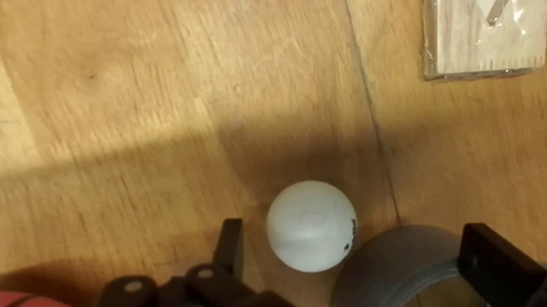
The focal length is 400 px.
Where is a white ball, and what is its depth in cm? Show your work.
Position in the image: (312, 226)
Opposite edges: (311, 180), (311, 272)
Apparent span = 272 − 180 = 92 px
True span ≈ 3.9 cm
Depth = focal length × true span ÷ apparent span = 400 × 3.9 ÷ 92 = 17.0 cm
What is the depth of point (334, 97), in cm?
19.1
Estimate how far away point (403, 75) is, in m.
0.19
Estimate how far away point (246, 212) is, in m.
0.19
